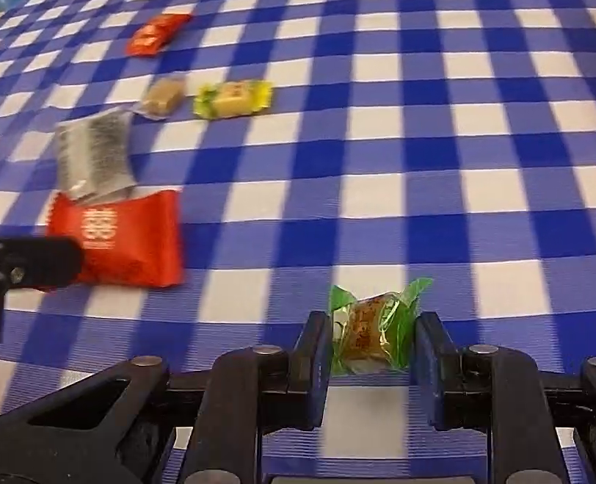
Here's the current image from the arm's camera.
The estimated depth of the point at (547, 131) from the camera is 10.1 in.
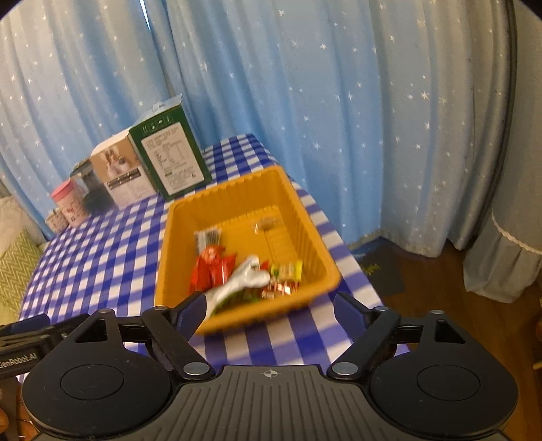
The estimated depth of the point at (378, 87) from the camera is 27.6 in.
